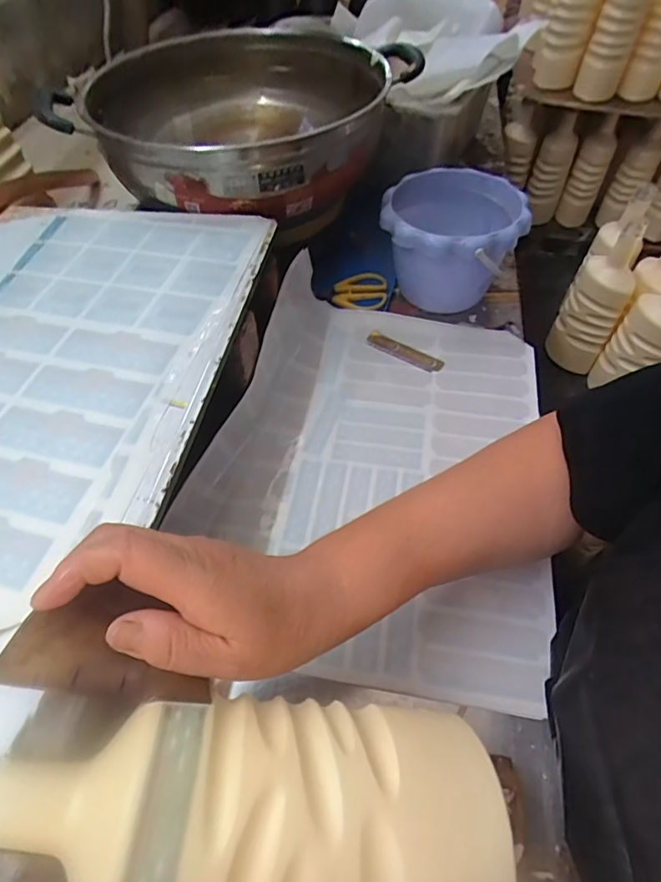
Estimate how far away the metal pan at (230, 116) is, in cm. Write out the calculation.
Endpoints: (38, 94), (380, 137)
Real size ≈ 39.7 cm
Apparent size = √((380 − 38)² + (137 − 94)²) = 345 px
Focal length ≈ 510 px
Depth = focal length × real size / apparent size = 510 × 39.7 / 345 = 58.7 cm
